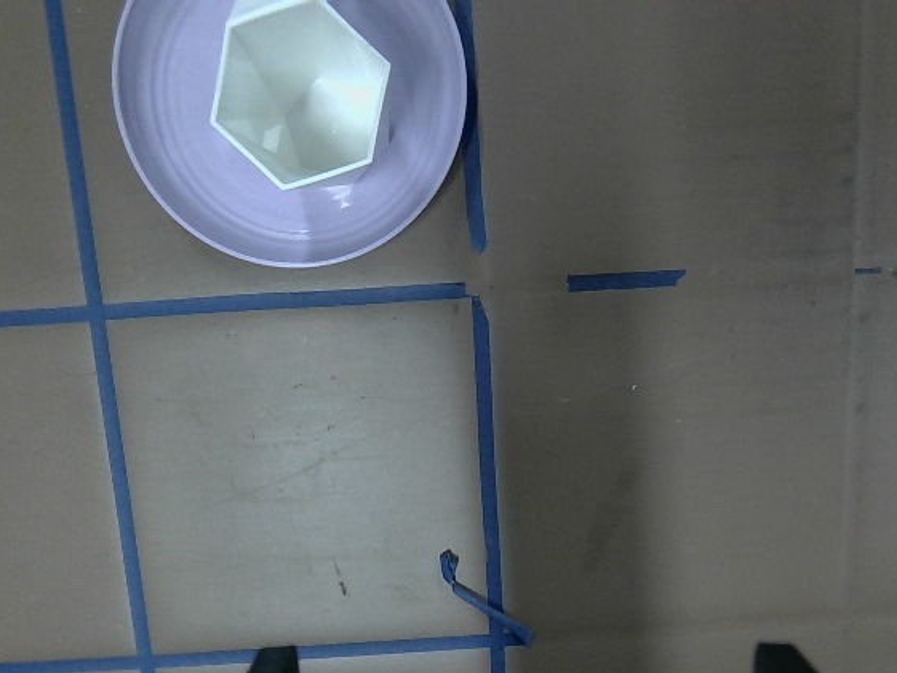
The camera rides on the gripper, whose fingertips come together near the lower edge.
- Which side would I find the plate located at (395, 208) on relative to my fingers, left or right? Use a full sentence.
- Measured against the claw, the plate located at (395, 208) lies left.
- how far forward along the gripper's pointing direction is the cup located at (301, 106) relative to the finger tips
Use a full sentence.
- The cup located at (301, 106) lies ahead of the gripper tips, along the gripper axis, by 30.1 cm.
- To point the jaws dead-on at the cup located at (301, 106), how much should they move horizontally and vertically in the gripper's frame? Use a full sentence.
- In the tool frame, pointing the fingers straight at the cup located at (301, 106) calls for a shift of 11.5 cm left and 19.4 cm up.
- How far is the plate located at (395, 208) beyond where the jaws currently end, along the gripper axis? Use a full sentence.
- The forward offset of the plate located at (395, 208) from the gripper's fingertips along the tool axis is 29.8 cm.
